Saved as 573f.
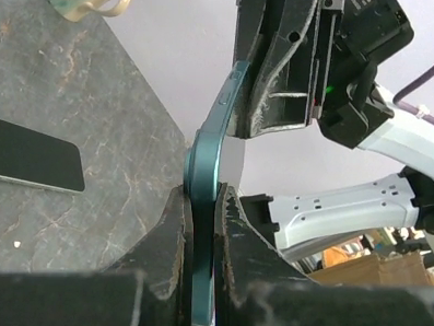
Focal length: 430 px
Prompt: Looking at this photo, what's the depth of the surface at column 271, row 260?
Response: Roughly 85 millimetres

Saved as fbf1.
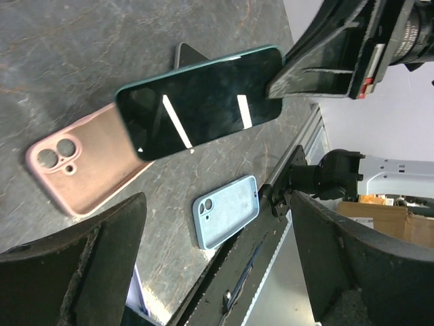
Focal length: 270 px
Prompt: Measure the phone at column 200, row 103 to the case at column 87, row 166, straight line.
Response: Roughly 126 millimetres

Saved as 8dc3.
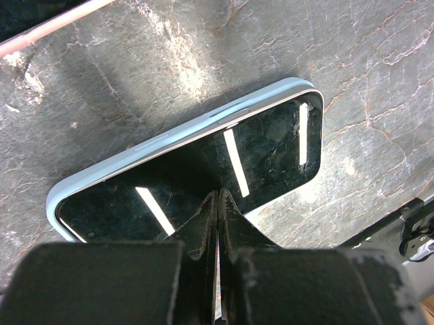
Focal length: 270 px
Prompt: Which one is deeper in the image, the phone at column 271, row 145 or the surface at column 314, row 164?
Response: The surface at column 314, row 164

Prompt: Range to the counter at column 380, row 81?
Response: Roughly 180 millimetres

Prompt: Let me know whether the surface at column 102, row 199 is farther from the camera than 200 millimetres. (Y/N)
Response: N

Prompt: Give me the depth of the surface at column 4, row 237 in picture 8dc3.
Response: Roughly 128 millimetres

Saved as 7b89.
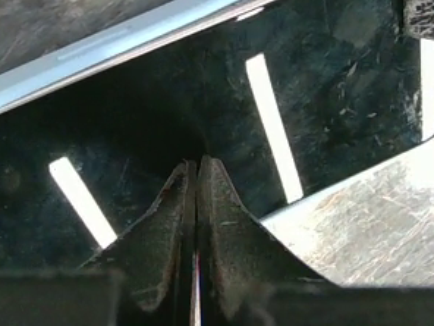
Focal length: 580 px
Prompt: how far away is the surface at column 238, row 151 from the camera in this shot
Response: Roughly 155 millimetres

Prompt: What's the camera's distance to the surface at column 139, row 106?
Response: Roughly 135 millimetres

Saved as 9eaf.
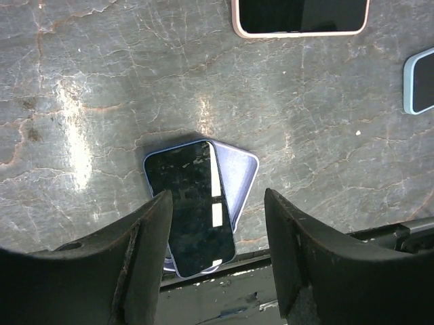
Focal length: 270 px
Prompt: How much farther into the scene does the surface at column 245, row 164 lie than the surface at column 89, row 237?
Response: Roughly 204 millimetres

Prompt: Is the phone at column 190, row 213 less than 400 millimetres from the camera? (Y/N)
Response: Y

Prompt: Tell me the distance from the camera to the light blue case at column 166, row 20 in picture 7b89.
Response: Roughly 128 millimetres

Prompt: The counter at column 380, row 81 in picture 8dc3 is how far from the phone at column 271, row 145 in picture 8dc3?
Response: Roughly 98 millimetres

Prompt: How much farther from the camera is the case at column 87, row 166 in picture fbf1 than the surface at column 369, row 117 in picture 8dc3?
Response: 58 millimetres

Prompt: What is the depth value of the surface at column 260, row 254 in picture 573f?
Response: Roughly 88 millimetres

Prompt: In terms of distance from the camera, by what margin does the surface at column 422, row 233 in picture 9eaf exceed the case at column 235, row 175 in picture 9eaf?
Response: Roughly 152 millimetres

